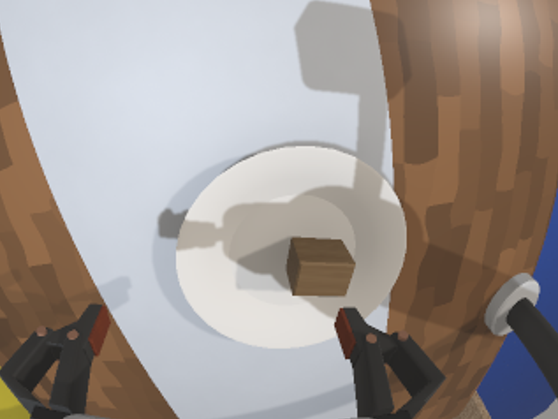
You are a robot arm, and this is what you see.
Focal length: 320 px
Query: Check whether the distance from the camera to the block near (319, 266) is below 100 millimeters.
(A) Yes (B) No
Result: B
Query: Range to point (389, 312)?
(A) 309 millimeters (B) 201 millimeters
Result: A
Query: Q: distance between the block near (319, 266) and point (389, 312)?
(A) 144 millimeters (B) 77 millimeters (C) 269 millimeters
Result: A
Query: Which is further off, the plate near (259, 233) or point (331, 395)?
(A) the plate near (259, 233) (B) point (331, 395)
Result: B
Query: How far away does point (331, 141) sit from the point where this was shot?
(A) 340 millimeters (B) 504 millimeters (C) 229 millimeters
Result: C
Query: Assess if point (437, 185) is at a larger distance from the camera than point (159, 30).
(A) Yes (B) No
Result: A
